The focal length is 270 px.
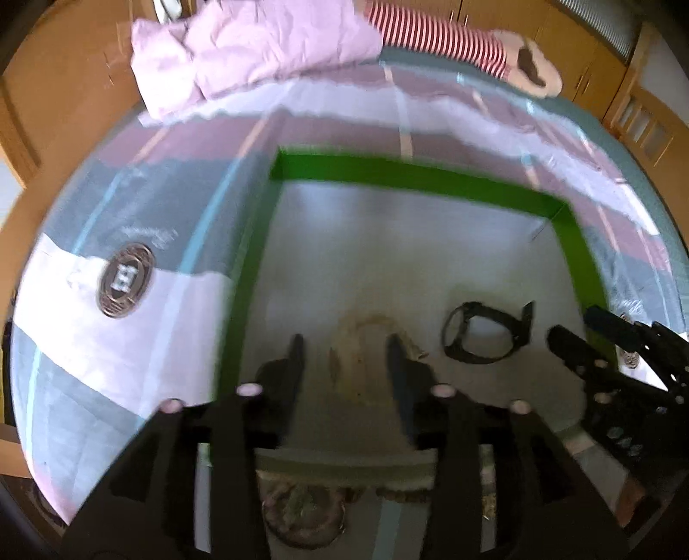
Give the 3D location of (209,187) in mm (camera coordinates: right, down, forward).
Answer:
(-147, -94, 253)

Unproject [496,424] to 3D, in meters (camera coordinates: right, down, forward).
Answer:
(0.042, 0.042, 0.055)

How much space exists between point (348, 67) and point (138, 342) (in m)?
0.613

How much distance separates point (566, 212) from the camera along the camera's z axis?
0.186 m

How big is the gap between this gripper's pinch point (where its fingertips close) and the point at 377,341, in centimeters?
6.2

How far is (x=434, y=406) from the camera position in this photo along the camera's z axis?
0.213ft

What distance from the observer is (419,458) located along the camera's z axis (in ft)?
0.475

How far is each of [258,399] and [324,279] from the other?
14.5cm

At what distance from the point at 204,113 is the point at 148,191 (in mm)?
186

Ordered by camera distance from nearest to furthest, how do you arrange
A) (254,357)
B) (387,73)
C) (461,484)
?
(461,484), (254,357), (387,73)

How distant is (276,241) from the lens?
0.206 m

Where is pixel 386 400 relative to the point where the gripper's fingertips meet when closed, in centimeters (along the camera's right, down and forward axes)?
(2.9, 5.3, 3.6)

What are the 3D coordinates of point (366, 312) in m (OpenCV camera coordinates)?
(0.017, 0.029, 0.196)

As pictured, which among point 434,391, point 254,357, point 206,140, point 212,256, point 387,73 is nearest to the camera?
point 434,391

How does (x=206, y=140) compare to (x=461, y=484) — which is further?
(x=206, y=140)

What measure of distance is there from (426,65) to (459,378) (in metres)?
0.728

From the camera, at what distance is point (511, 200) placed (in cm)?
19.9

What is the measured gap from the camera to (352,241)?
227mm

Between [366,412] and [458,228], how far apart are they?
0.184 m

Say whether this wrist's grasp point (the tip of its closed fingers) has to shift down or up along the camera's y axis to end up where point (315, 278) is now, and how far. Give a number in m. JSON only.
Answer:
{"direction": "up", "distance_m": 0.031}

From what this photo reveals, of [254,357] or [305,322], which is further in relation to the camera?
[305,322]

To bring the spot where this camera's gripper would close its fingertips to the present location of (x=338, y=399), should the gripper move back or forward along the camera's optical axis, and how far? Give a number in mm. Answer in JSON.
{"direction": "forward", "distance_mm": 35}

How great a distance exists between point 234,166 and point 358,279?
19.9 cm

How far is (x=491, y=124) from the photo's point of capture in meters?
0.356

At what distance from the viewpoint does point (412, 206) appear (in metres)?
0.221

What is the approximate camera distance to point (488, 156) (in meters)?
0.316

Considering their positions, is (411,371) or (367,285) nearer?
(411,371)
